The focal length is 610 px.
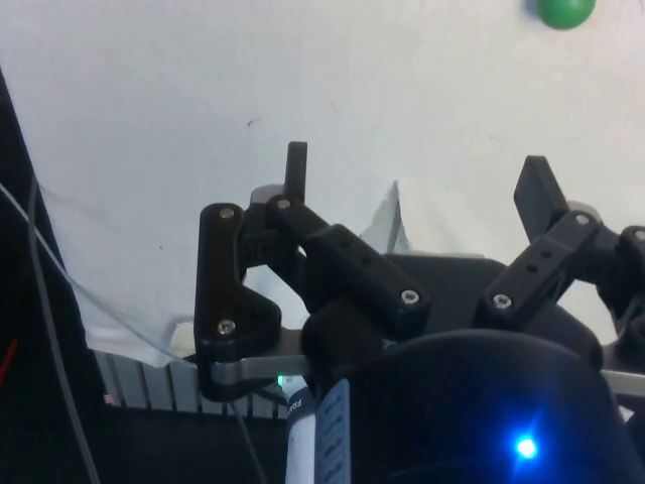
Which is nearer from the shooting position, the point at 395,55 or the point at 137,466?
the point at 395,55

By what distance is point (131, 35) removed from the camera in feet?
1.721

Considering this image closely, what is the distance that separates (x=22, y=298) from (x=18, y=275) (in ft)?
0.145

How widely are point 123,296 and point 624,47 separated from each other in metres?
0.615

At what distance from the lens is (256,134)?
58.9 centimetres

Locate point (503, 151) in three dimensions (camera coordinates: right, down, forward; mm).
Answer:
(170, -96, 584)

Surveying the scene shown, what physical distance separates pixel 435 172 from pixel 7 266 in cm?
88.2

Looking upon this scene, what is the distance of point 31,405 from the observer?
105.0 centimetres

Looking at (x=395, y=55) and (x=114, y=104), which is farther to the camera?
(x=114, y=104)

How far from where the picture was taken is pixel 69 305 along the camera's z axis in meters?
0.823

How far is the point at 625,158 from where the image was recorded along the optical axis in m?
0.582

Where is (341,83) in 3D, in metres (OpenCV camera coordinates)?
(0.015, -0.150, 0.543)

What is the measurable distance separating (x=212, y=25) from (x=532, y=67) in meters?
0.271

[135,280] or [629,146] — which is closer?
[629,146]

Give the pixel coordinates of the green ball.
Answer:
(564,11)

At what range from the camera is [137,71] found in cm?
54.8

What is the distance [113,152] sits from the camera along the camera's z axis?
0.617m

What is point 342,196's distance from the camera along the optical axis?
0.636m
